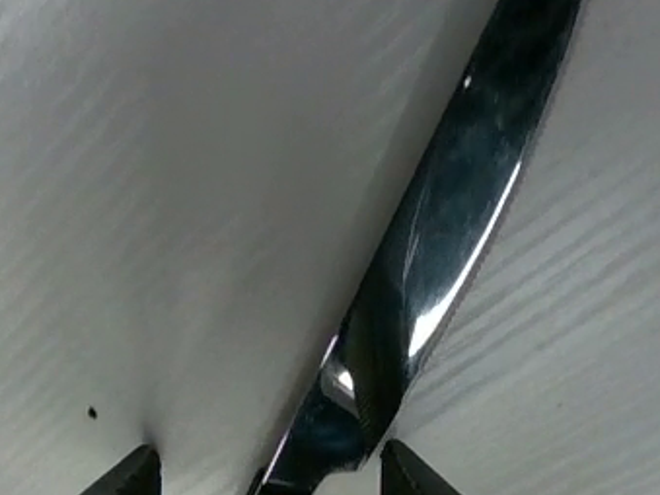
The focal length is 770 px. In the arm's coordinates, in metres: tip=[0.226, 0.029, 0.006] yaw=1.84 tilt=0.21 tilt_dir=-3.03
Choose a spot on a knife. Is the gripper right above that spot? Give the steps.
Knife: at (452, 203)
Going straight down, the gripper lands at: (263, 447)
Error right in the picture ≈ 0.029 m
Error up in the picture ≈ 0.055 m
Picture right, in the arm's axes = (cos(yaw), sin(yaw)) = (cos(1.84), sin(1.84)) = (-0.266, 0.964)
Picture up, in the arm's axes = (-sin(yaw), cos(yaw)) = (-0.964, -0.266)
Move = error right × picture right + error up × picture up = 0.029 × (-0.266, 0.964) + 0.055 × (-0.964, -0.266) = (-0.061, 0.013) m
New position = tip + move = (0.226, 0.029) + (-0.061, 0.013) = (0.165, 0.042) m
Distance to move = √((-0.061)² + 0.013²) = 0.062 m
Lined up (within 0.02 m)? 0.062 ≥ 0.02, so no
